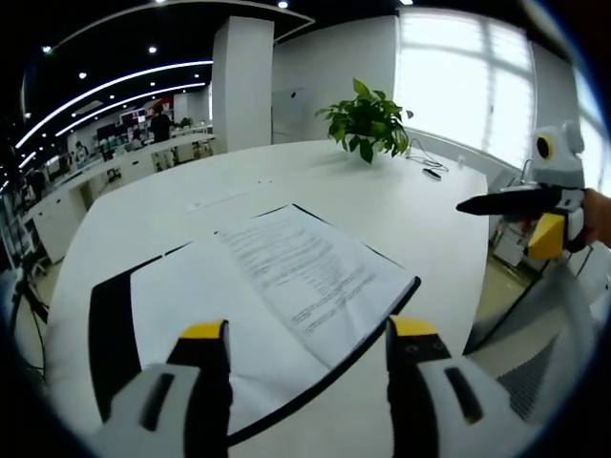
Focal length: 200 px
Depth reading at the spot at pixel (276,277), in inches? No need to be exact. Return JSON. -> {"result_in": 10}
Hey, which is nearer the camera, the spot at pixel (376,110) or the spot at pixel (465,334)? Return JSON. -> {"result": "spot at pixel (465,334)"}
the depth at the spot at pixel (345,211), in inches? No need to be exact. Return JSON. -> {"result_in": 18}
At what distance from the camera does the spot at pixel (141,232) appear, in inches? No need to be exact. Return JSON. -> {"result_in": 14}
